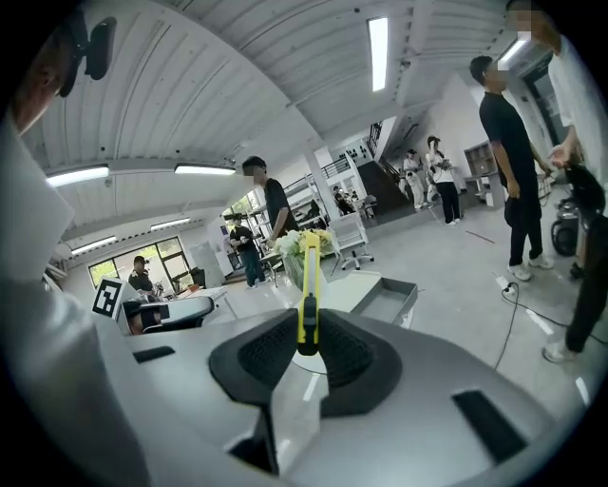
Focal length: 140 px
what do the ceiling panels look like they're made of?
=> they look like corrugated metal painted white.
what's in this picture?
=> a fisheye view from a gripper holding a yellow and black object, with several people standing around a bright workshop-like office.
How far does the box located at [386, 299] lie from the point of view of this shot?
=> ~441 millimeters
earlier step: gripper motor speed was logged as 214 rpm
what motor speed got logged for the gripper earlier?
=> the gripper motor speed was logged as 214 rpm.
Taking depth into account, what's the distance between the box located at [386, 299] and the spot located at [309, 291]?
=> ~460 millimeters
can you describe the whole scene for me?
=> it's a wide fisheye view of a bright indoor space with a white ceiling, long lights and a pale floor. dark gripper jaws in the foreground hold a yellow and black item in front of some pale flowers and an open grey drawer or tray. several people are standing or sitting around the room, with desks, an office chair and stairs in the background.
